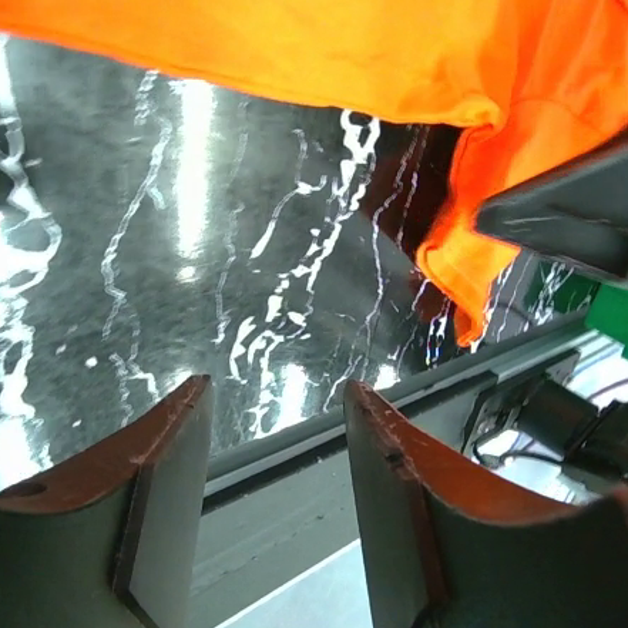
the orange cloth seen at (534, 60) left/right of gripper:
right
